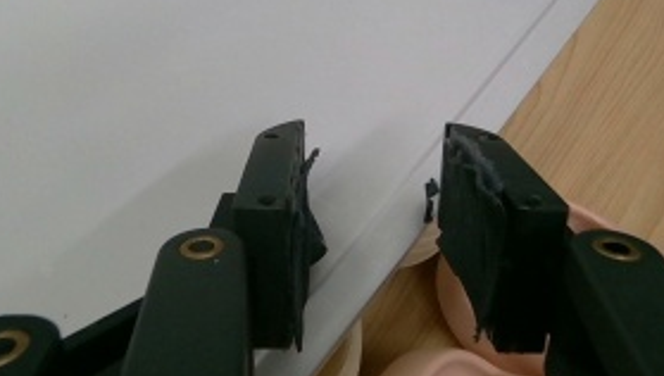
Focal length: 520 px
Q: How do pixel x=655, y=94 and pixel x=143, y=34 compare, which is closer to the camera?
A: Pixel x=143, y=34
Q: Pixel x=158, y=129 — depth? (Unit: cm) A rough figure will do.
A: 12 cm
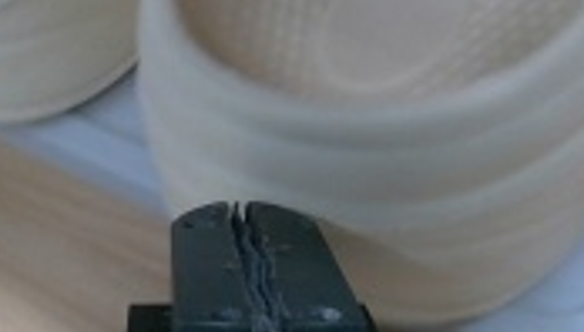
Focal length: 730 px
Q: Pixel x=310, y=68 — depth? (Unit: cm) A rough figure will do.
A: 14 cm
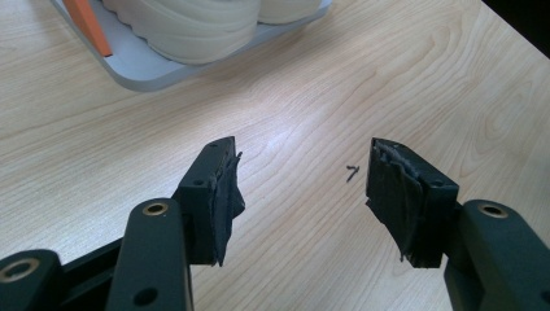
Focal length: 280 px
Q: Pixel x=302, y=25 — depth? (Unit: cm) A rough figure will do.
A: 29 cm
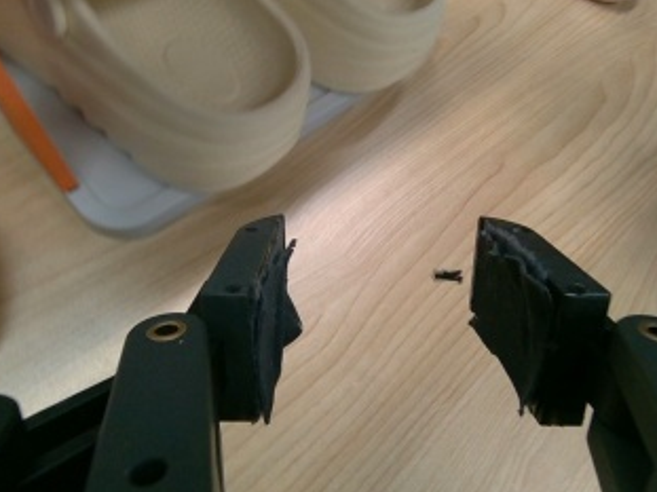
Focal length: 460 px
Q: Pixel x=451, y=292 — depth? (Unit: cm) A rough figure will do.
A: 24 cm
